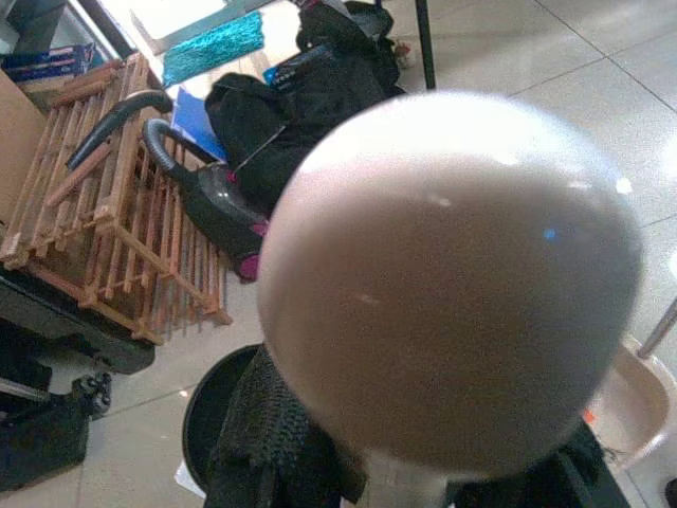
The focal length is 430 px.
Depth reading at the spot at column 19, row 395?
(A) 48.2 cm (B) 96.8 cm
(B)
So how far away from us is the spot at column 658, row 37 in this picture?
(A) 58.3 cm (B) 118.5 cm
(B)
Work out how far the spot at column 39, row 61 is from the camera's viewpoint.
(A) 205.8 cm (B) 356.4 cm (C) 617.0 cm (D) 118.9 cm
(D)
